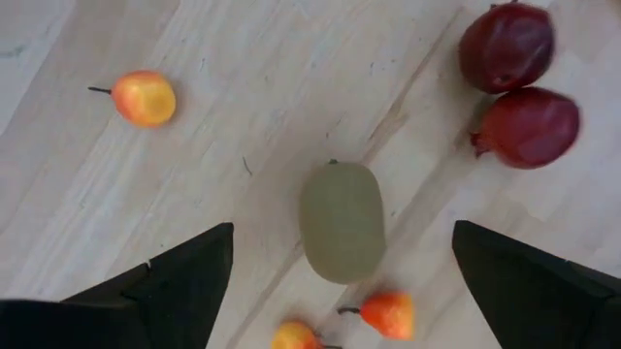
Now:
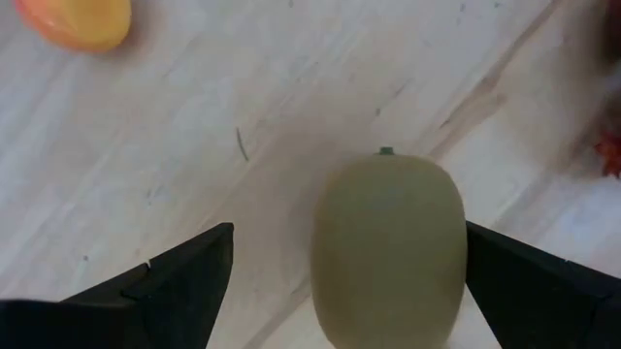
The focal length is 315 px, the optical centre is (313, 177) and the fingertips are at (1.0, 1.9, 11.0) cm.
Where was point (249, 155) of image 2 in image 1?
[252, 171]
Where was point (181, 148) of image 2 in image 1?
[211, 173]
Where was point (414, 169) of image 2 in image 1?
[350, 172]
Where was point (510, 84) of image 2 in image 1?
[410, 106]
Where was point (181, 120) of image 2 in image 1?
[208, 157]
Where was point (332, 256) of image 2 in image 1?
[310, 232]
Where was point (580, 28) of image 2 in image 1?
[449, 66]
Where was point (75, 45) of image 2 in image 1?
[148, 125]
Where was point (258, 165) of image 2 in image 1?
[259, 176]
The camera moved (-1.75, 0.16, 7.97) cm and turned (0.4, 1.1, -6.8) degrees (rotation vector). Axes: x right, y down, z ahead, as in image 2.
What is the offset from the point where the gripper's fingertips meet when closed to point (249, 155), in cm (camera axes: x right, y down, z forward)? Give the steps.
In image 1: (252, 171)
Lens distortion: small, but the point shifts too little to triangulate reliably
Estimated depth ~ 12.6 cm
Right of the camera = (x - centre x) * depth / focal length = (249 - 313) * 12.6 / 315 = -2.6 cm
Down from the camera = (y - centre y) * depth / focal length = (155 - 177) * 12.6 / 315 = -0.9 cm
From the fingertips = (right, down, depth) - fingertips = (-2.6, -0.9, 12.6) - (1.0, 1.9, 11.0) = (-3.6, -2.8, 1.6) cm
Between the fingers? no
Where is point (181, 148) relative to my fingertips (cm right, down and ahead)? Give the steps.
In image 1: (211, 173)
Lens distortion: small
With the camera's turn undone = (211, 173) rotated by (-0.4, -1.1, 6.8) degrees = (205, 163)
Shift in x = 205 - 181 = 24 px
Pixels from centre = 205 - 313 = -108 px
Depth = (focal length * move right - pixels from centre * move ahead) / shift = (315 * (-1.75) - (-108) * 7.97) / 24 = (-551.25 - (-860.76)) / 24 = 309.51 / 24 = 12.9 cm
Right of the camera = (x - centre x) * depth / focal length = (181 - 313) * 12.9 / 315 = -5.4 cm
Down from the camera = (y - centre y) * depth / focal length = (148 - 177) * 12.9 / 315 = -1.2 cm
From the fingertips = (right, down, depth) - fingertips = (-5.4, -1.2, 12.9) - (1.0, 1.9, 11.0) = (-6.4, -3.1, 1.9) cm
Between the fingers? no
